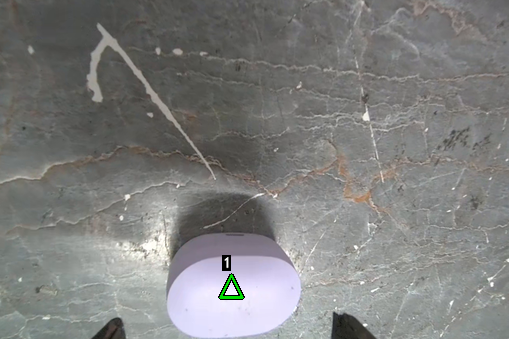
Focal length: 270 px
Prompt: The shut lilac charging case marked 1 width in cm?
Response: about 5.9 cm

